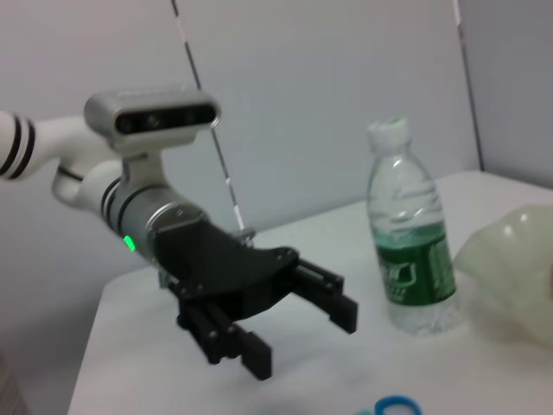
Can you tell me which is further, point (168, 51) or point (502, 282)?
point (168, 51)

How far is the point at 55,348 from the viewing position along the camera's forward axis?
798mm

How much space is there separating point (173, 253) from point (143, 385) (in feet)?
0.647

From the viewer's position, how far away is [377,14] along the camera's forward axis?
2.521 feet

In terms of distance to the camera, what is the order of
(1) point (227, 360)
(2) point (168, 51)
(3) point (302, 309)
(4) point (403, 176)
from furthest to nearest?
(2) point (168, 51) > (3) point (302, 309) > (1) point (227, 360) > (4) point (403, 176)

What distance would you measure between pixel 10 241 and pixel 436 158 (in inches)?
25.63

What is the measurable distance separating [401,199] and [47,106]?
1.729 ft

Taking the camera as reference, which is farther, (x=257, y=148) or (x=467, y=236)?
(x=257, y=148)

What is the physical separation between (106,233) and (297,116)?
330 millimetres

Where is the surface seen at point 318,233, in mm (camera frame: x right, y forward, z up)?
(51, 736, -35)

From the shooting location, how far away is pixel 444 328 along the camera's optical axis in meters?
0.435

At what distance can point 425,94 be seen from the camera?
32.04 inches

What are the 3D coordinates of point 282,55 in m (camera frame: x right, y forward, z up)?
(0.000, 0.758, 0.221)

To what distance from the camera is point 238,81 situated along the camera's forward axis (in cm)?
75.6

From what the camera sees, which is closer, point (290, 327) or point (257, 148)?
point (290, 327)

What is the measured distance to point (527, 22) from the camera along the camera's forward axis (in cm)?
65.0

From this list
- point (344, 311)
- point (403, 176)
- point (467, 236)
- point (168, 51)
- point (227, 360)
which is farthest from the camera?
point (168, 51)

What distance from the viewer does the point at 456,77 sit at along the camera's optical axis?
815mm

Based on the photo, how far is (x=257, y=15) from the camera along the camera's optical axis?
73.7 centimetres

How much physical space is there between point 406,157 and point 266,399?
0.707ft

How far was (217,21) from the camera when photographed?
2.392 feet

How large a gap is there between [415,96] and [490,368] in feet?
1.721

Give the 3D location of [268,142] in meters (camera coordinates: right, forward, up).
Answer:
(-0.021, 0.789, 0.101)
